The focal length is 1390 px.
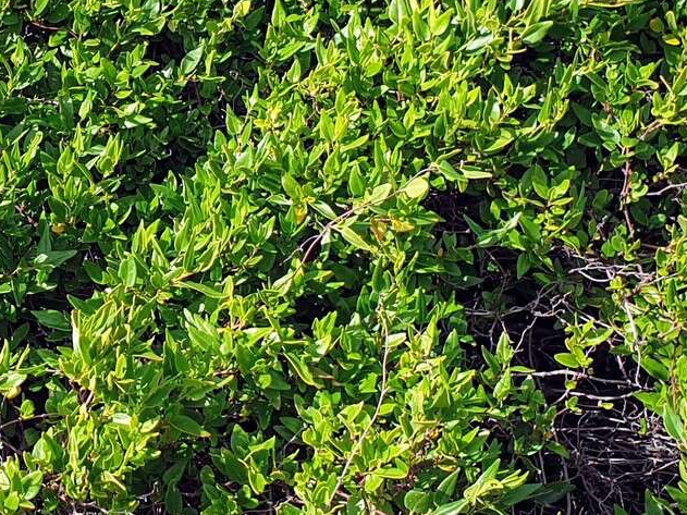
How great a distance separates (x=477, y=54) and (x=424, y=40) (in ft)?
0.29

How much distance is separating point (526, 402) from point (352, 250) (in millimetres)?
343

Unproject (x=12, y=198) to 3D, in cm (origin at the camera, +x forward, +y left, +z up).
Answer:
(206, 50, 9)

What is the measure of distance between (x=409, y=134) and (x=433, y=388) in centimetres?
46

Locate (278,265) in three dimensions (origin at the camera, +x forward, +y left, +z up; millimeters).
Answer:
(2174, 104, -11)

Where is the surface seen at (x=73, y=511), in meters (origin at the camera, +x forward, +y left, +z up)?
(1.92, 0.37, -0.35)

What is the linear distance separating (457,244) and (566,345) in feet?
0.79

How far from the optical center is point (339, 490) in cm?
195

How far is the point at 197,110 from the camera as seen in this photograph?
238 cm

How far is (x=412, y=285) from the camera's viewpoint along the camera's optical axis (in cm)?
219

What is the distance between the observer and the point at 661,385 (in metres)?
2.28

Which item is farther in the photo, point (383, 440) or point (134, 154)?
point (134, 154)

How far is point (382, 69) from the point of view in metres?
2.31

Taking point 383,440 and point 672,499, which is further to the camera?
point 672,499

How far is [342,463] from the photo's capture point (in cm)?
196

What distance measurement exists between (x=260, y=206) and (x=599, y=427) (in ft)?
2.27

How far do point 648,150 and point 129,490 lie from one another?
1.05m

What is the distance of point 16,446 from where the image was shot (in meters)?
2.12

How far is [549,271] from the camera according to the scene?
2.34 m

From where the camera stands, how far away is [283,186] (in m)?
2.16
